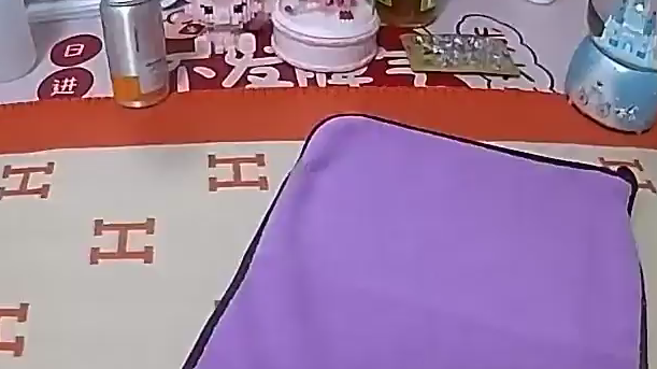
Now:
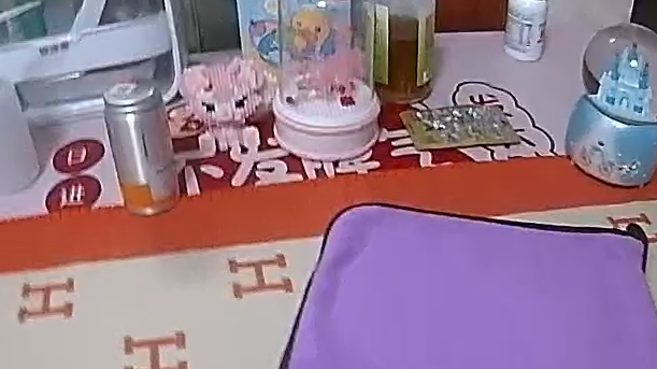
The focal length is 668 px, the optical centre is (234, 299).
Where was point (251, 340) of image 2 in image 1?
[219, 232]
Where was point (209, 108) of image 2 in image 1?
[207, 10]
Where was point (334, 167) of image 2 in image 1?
[327, 78]
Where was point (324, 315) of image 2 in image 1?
[294, 215]
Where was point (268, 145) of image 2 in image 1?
[263, 53]
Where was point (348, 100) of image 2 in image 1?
[347, 14]
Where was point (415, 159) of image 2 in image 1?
[409, 79]
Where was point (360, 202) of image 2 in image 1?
[346, 112]
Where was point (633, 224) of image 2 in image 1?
[625, 167]
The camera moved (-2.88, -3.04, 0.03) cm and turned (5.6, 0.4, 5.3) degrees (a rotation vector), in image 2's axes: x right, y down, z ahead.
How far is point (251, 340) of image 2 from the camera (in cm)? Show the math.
In image 1: (219, 232)
Lens distortion: small
With the camera's turn undone = (219, 232) rotated by (-5.6, -0.4, -5.3) degrees = (211, 299)
Disparity in y = 299 - 340 = -41 px
Pixels from centre = 299 - 299 = 0 px
Depth = (focal length * move down - pixels from centre * move ahead) / disparity = (668 * (-3.04) - 0 * 0.03) / (-41) = (-2030.72 - 0) / (-41) = -2030.72 / (-41) = 49.5 cm
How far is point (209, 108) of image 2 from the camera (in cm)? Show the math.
In image 1: (207, 10)
Lens distortion: too large to triangulate
Depth by eye ~ 64.3 cm
